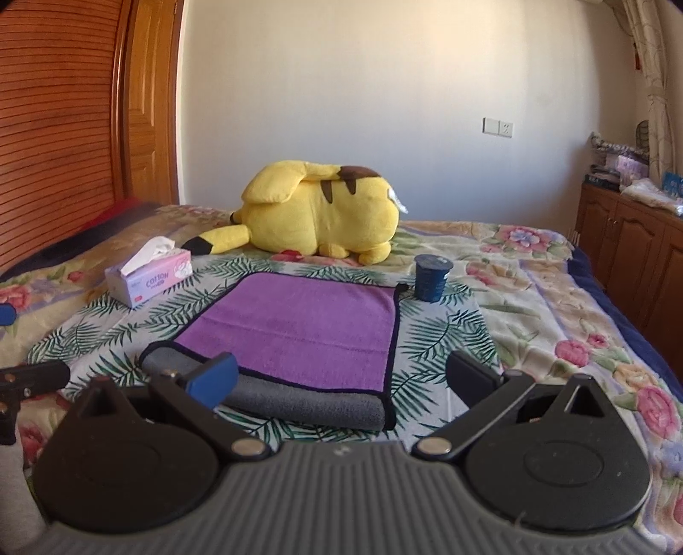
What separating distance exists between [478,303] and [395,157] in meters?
1.229

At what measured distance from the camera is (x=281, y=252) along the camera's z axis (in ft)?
2.361

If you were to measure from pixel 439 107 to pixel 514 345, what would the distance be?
1.408 metres

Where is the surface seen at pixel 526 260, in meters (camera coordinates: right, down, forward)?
(0.502, -0.053, 0.759)

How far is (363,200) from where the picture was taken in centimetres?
68.3

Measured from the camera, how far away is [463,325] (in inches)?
17.95

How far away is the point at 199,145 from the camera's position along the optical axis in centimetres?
171.9

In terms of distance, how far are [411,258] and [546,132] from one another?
1.328 meters

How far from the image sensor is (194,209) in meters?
1.011

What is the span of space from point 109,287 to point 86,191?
51.6cm

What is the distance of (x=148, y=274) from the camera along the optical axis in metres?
0.459

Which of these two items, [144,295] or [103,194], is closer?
[144,295]

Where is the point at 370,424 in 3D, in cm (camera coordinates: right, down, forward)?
(2.5, 13.0, 26.3)

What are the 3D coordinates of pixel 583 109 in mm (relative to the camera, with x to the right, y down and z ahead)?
(1347, -951, 1188)

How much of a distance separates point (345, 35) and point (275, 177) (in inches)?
49.36

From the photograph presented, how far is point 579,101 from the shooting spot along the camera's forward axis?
1.173 metres

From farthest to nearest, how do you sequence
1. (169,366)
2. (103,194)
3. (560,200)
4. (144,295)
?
(560,200) → (103,194) → (144,295) → (169,366)

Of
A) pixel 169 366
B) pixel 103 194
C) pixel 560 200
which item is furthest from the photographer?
pixel 560 200

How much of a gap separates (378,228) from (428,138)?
107.7cm

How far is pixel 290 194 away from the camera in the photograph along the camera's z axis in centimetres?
68.7

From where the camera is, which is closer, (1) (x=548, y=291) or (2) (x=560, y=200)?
(1) (x=548, y=291)

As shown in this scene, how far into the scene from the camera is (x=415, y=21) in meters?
1.215

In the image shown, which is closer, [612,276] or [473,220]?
[612,276]
